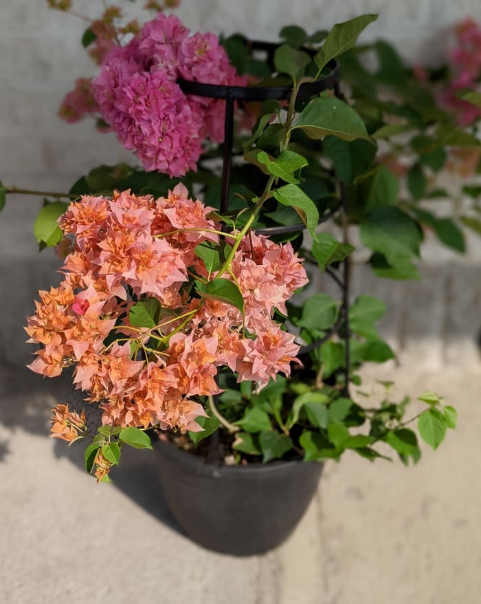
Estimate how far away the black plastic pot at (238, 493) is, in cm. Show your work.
Edge pixels: (154, 455), (321, 478)
Actual size: about 27.8 cm
Apparent size = sqrt((321 - 154)^2 + (478 - 455)^2) = 169 px
Focal length: about 650 px
Depth = focal length * actual size / apparent size = 650 * 27.8 / 169 = 106.9 cm
